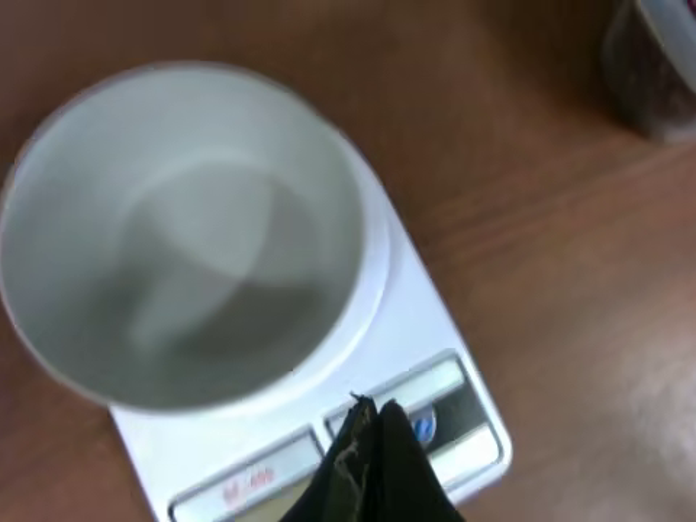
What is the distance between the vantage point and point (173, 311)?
198 millimetres

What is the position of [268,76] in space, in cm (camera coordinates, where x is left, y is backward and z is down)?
(4.4, -26.9, -10.4)

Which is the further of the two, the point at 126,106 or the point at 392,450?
the point at 126,106

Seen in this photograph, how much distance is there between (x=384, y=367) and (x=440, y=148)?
12.6 centimetres

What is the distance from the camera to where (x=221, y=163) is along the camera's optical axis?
212 mm

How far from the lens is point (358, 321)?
0.213 metres

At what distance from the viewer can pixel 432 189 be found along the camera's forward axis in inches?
10.13

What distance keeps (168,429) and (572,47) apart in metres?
0.304

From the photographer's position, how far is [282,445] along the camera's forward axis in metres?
0.211

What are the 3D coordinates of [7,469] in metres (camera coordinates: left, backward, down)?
(0.156, -0.229, 0.096)

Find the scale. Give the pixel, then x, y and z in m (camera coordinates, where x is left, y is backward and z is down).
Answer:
(421, 326), at (-0.035, -0.222, 0.031)

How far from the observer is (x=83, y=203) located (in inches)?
7.51

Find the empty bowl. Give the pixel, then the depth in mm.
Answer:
(183, 231), 207 mm

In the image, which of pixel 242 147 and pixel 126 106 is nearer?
pixel 126 106

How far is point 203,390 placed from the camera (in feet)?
0.555

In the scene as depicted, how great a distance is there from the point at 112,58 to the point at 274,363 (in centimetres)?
20.5

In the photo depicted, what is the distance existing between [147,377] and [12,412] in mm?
107

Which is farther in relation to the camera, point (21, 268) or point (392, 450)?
point (21, 268)

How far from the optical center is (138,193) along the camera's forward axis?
20.6 cm
